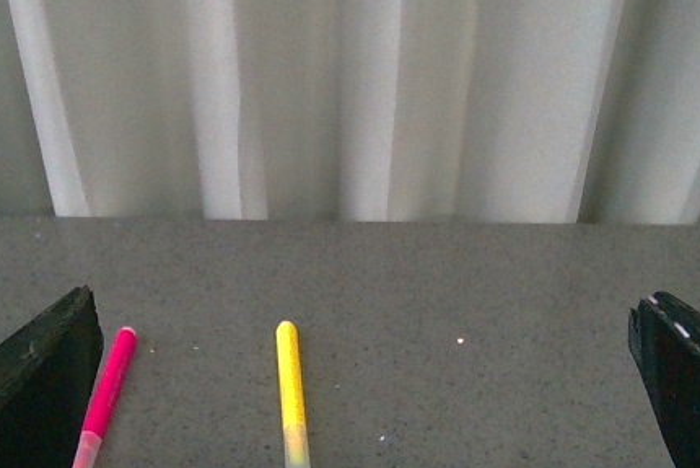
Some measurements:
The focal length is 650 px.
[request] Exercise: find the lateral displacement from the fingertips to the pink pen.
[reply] 0.143 meters left
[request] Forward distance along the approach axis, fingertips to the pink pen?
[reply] 0.218 meters
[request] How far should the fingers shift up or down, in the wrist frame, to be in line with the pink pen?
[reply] 0.289 meters down
